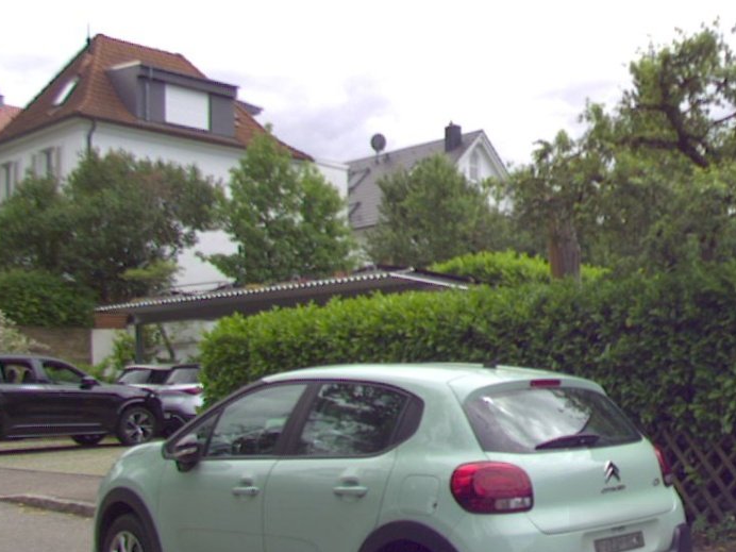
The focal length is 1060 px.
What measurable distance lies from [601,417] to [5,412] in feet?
52.4

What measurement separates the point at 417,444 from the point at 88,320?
90.9 ft

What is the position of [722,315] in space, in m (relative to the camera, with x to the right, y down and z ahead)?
(2.59, 0.27, 7.45)

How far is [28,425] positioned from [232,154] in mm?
22303

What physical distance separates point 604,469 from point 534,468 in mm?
395

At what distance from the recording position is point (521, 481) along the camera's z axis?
4.64 meters

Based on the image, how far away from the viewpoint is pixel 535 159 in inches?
377

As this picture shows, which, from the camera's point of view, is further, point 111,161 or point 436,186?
point 436,186

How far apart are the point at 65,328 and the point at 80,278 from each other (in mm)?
1538

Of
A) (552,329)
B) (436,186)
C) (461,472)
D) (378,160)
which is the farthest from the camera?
(378,160)

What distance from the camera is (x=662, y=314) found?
7870 mm

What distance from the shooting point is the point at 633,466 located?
16.4 ft

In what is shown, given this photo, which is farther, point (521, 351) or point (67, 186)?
point (67, 186)

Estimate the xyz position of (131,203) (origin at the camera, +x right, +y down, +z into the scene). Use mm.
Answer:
(-6387, -1913, 31785)

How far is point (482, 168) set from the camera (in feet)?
190

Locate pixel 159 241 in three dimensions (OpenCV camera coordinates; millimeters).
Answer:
(-6332, -964, 35453)

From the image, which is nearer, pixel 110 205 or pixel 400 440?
pixel 400 440

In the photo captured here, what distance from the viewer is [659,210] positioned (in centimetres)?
813

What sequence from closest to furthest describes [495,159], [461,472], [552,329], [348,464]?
[461,472]
[348,464]
[552,329]
[495,159]

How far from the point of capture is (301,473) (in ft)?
17.7

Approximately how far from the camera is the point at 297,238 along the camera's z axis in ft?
101

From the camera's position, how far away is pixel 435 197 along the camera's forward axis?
4332 cm

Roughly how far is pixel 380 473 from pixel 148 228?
2835 cm
